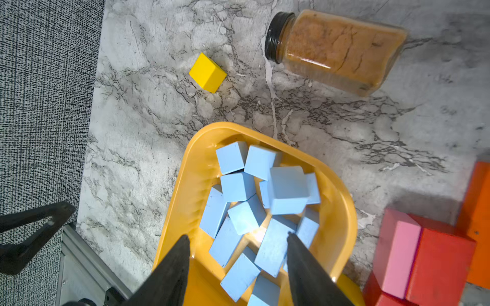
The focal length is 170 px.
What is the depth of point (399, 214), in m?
0.154
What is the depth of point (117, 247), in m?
0.356
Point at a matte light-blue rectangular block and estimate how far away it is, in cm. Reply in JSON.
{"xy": [227, 240], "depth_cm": 22.0}
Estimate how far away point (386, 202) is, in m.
0.168
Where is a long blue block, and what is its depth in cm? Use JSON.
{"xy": [247, 214], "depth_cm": 19.4}
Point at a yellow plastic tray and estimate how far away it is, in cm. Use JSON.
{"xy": [199, 173], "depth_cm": 21.0}
